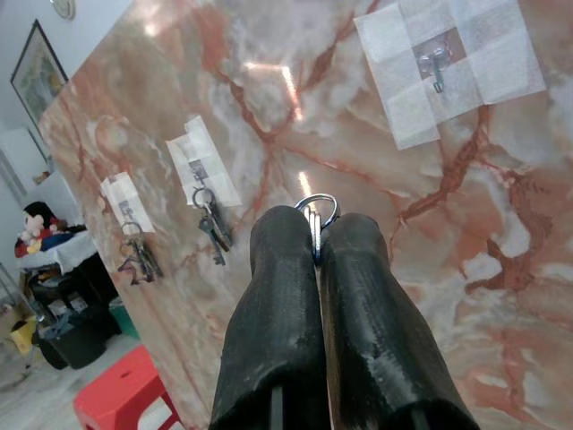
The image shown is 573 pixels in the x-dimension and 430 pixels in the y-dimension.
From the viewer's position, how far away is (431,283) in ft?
1.068

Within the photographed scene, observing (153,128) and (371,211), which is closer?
(371,211)

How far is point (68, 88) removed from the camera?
59.5 cm

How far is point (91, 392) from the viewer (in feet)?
3.448

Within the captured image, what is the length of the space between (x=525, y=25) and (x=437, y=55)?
53mm

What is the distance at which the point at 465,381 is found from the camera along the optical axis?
1.125ft

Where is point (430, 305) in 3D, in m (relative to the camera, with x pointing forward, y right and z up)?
(0.335, 0.133, -0.085)

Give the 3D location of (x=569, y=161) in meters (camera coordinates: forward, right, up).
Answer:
(0.234, 0.185, 0.035)

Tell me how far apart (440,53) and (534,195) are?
0.121 m

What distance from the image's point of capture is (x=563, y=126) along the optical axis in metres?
0.230

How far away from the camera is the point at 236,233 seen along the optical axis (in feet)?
1.521

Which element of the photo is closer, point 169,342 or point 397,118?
point 397,118

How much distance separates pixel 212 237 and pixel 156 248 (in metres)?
0.183

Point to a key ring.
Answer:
[317, 212]

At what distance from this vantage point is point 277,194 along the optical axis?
1.305 feet

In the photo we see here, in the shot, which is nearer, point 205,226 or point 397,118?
point 397,118

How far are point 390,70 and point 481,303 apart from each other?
0.680ft

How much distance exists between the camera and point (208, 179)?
0.460 metres
